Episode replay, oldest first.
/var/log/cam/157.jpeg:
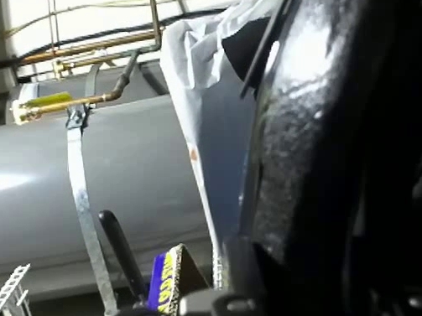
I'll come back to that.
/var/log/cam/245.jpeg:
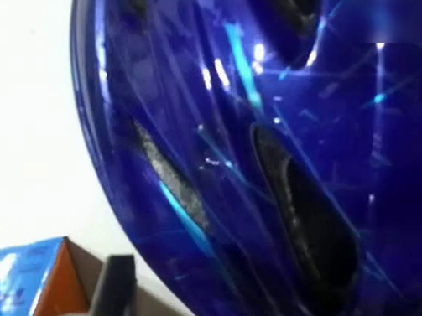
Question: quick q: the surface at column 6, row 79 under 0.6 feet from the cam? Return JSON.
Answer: {"answer": false}

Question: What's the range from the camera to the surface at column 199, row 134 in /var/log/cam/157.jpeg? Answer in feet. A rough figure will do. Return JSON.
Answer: {"answer_ft": 2}

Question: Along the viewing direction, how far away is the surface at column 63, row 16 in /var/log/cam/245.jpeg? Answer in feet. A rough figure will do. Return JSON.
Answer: {"answer_ft": 1}

